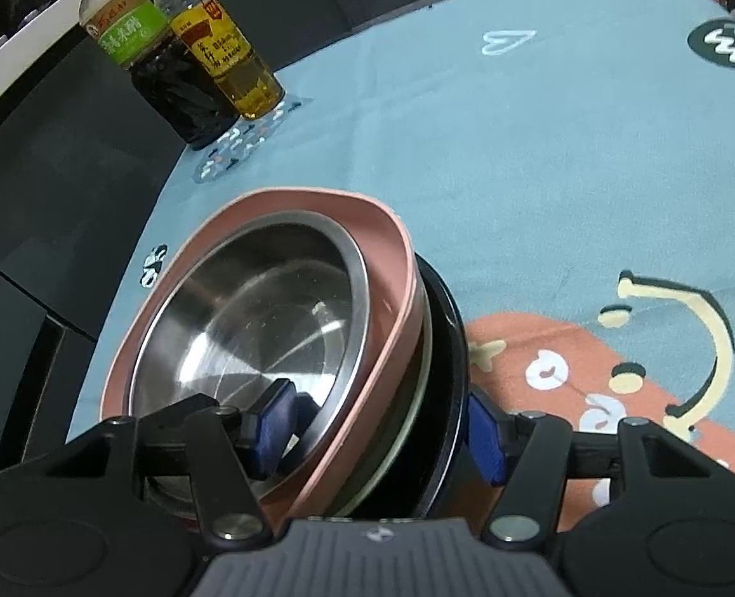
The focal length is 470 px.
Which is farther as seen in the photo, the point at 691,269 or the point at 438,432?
the point at 691,269

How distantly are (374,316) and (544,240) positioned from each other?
125mm

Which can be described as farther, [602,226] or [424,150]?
[424,150]

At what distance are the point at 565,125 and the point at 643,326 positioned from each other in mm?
142

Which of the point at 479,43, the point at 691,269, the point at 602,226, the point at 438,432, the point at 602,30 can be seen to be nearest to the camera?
the point at 438,432

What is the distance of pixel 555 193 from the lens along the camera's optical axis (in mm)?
233

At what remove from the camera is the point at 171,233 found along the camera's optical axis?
423mm

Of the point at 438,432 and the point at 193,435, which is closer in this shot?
the point at 193,435

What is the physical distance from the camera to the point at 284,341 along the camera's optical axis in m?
0.183

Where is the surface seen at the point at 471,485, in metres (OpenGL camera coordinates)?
(0.036, -0.065, -0.153)

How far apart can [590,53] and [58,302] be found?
57.9 cm

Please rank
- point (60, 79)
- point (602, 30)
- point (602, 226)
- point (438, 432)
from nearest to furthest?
point (438, 432) → point (602, 226) → point (602, 30) → point (60, 79)

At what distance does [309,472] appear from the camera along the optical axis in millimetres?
118

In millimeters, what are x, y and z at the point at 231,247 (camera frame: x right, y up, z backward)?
(-55, 20, -186)

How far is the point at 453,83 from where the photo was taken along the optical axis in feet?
1.095

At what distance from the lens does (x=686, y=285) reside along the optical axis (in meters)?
0.171

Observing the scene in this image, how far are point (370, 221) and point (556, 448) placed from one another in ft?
0.341

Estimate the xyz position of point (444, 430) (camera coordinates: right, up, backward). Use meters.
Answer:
(0.022, -0.038, -0.130)

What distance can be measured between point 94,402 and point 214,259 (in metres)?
0.245

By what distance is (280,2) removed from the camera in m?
1.106

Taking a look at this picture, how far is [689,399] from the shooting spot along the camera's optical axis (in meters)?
0.148

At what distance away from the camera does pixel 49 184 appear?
468mm

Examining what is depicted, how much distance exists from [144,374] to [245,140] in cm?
33.3
